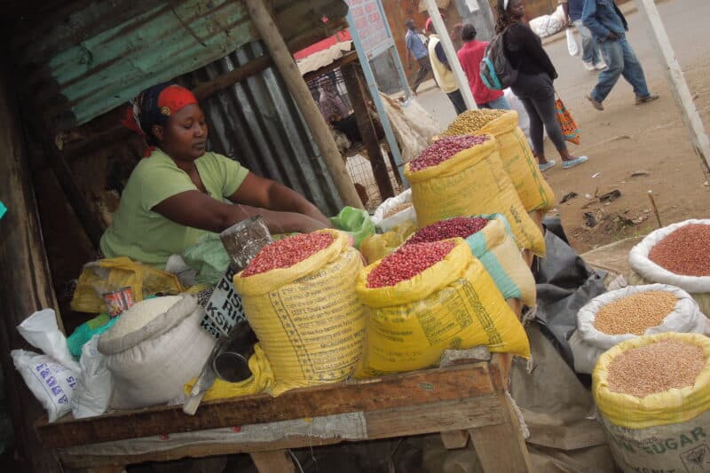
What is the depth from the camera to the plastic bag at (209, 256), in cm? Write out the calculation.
Edges: (197, 240), (219, 280)
Real size across the line of sight ≈ 22.0 cm
Apparent size = √((219 - 197)² + (280 - 240)²) = 46 px
Focal length ≈ 620 px
Depth = focal length × real size / apparent size = 620 × 22.0 / 46 = 296.5 cm
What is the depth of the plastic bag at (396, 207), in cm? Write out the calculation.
Edges: (371, 218), (413, 204)
Real size across the line of sight ≈ 24.6 cm
Apparent size = √((413 - 371)² + (218 - 204)²) = 44 px
Depth = focal length × real size / apparent size = 620 × 24.6 / 44 = 346.6 cm
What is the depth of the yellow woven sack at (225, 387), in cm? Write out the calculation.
Edges: (186, 395), (263, 351)
Real size across the line of sight ≈ 34.2 cm
Apparent size = √((263 - 186)² + (395 - 351)²) = 89 px
Depth = focal length × real size / apparent size = 620 × 34.2 / 89 = 238.2 cm
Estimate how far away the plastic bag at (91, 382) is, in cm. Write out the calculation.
Edges: (98, 335), (82, 418)
Real size across the line of sight ≈ 36.1 cm
Apparent size = √((98 - 82)² + (418 - 335)²) = 85 px
Depth = focal length × real size / apparent size = 620 × 36.1 / 85 = 263.3 cm
